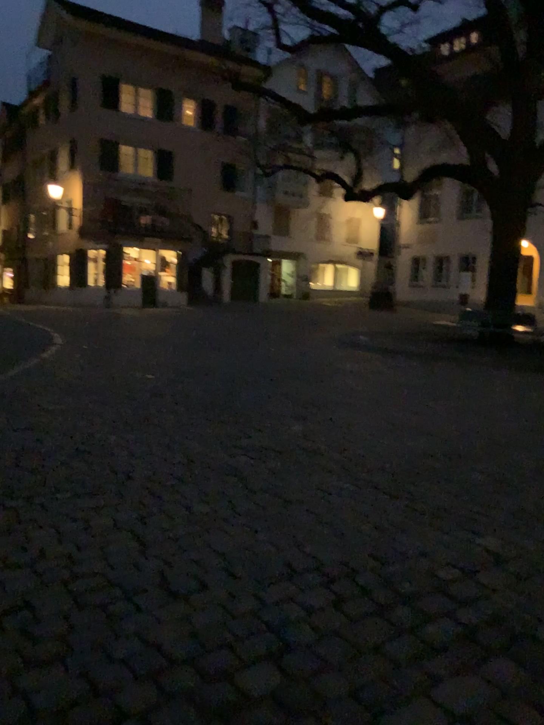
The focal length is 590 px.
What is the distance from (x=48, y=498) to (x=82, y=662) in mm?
1547

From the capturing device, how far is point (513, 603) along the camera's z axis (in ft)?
8.14

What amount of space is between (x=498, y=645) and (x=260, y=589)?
94 cm

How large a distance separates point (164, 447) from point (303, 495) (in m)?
1.32

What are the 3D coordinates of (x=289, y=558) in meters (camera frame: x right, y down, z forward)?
(0.09, 0.96, 2.79)

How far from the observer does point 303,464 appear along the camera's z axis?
4234 millimetres

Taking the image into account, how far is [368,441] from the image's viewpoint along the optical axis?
4.91m

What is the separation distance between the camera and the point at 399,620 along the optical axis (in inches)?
91.5

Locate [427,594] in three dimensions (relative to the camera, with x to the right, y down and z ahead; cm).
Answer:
(67, 102, 252)

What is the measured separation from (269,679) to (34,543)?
4.66 ft

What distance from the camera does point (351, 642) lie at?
2.17 metres

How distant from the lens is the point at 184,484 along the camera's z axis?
3.72 m

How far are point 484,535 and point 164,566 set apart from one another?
1.68 m

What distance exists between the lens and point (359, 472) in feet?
13.4

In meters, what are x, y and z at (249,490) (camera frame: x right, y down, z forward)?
(-0.13, 0.84, 3.67)

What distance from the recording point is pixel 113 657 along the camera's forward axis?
2012mm

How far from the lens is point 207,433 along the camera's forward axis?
4914 mm
